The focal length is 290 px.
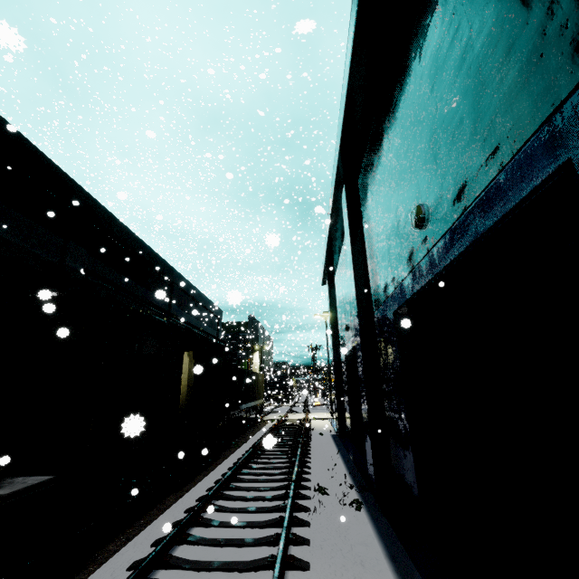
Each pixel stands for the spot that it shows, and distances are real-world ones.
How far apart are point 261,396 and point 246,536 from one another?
74.7 feet

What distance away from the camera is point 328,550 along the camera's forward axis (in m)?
5.24

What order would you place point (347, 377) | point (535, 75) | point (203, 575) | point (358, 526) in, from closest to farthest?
point (535, 75), point (203, 575), point (358, 526), point (347, 377)

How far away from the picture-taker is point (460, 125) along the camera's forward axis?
12.6 feet

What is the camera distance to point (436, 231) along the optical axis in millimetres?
4637

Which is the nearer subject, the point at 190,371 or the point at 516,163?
the point at 516,163

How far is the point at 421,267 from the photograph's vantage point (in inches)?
209

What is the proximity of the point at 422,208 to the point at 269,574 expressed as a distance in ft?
20.9

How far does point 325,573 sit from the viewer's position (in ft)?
15.1

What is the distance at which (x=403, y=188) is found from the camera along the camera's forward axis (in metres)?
6.06

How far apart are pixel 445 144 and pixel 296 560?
6934 millimetres

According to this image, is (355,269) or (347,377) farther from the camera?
(347,377)

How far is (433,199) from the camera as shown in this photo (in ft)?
15.4

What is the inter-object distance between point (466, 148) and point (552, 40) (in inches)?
52.4

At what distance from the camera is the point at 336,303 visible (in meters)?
19.6

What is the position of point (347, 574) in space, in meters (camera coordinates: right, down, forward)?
(0.93, 4.57, 4.63)

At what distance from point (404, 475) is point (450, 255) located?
215 inches

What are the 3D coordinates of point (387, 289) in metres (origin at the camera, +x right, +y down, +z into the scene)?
(2.54, -0.01, 7.49)

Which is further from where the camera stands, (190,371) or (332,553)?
(190,371)

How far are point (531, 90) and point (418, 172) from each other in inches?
103

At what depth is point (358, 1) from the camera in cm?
566

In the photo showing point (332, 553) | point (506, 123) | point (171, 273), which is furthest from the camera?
point (171, 273)

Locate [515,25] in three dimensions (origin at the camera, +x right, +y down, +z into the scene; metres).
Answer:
(2.19, -2.56, 2.81)
